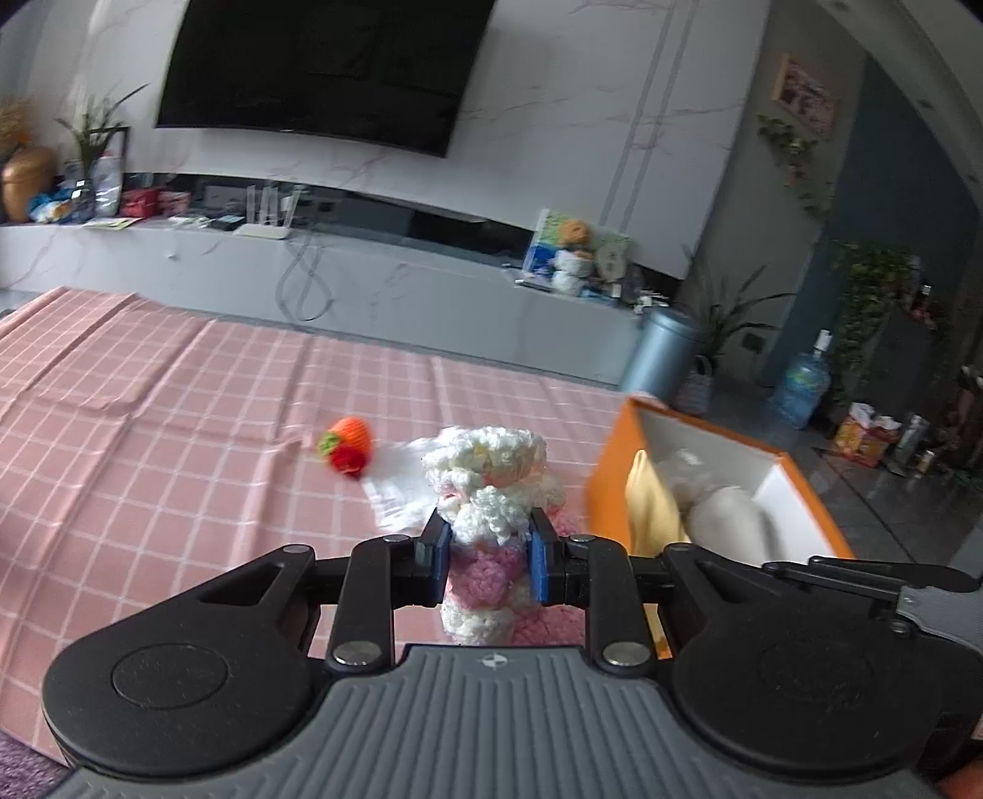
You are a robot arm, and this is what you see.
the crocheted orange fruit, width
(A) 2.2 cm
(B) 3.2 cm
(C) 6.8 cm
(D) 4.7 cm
(D)
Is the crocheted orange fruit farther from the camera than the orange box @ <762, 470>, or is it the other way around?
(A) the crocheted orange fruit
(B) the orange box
(B)
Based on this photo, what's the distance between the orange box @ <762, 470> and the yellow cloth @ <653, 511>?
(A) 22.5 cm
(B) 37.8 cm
(B)
